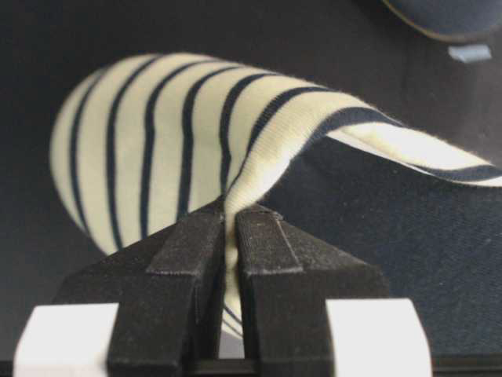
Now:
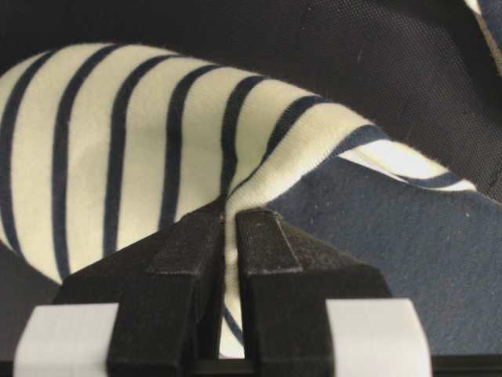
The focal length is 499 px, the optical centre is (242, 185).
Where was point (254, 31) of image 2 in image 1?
[184, 25]
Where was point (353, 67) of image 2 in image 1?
[267, 31]
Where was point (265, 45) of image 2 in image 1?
[195, 33]
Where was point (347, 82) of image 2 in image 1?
[265, 44]
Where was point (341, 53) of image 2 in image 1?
[255, 23]
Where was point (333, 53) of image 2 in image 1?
[249, 25]
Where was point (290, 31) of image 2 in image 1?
[211, 17]
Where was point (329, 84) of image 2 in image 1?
[252, 49]
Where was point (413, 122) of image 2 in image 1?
[328, 60]
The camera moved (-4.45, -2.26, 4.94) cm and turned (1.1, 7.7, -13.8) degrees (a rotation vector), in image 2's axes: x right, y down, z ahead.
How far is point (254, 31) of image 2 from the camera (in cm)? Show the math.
Match in image 1: (184, 25)
Lens distortion: small
With the camera's turn undone = (184, 25) rotated by (-1.1, -7.7, 13.8) degrees = (156, 15)
Disparity in x = 156 - 254 = -98 px
Pixels from centre = 156 - 242 = -86 px
Depth = (focal length * move right - pixels from centre * move ahead) / disparity = (499 * (-4.45) - (-86) * 4.94) / (-98) = (-2220.55 - (-424.84)) / (-98) = -1795.71 / (-98) = 18.3 cm
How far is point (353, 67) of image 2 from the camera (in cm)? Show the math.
Match in image 1: (267, 31)
Lens distortion: small
With the camera's turn undone = (267, 31) rotated by (-1.1, -7.7, 13.8) degrees = (235, 44)
Disparity in x = 235 - 353 = -118 px
Pixels from centre = 235 - 242 = -7 px
Depth = (focal length * move right - pixels from centre * move ahead) / disparity = (499 * (-4.45) - (-7) * 4.94) / (-118) = (-2220.55 - (-34.58)) / (-118) = -2185.97 / (-118) = 18.5 cm
